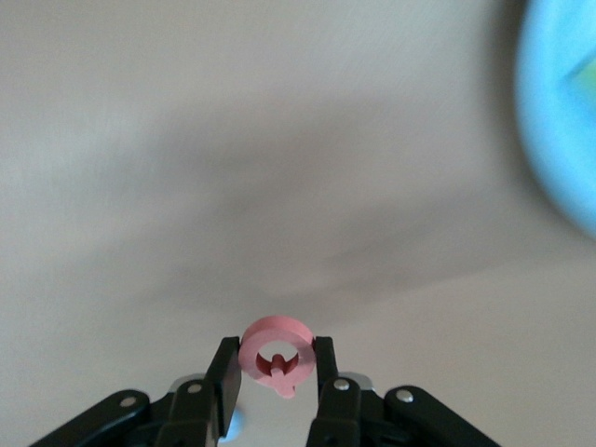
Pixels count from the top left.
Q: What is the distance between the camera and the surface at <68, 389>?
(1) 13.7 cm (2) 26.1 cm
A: 2
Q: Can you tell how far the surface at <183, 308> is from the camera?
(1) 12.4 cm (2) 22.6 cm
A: 2
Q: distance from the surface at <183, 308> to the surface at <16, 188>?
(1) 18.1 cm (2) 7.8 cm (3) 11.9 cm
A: 3
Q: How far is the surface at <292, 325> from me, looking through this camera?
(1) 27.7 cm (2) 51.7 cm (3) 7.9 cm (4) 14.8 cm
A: 4
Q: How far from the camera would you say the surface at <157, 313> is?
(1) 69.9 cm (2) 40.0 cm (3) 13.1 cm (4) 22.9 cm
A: 4
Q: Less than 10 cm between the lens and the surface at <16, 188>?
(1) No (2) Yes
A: 1
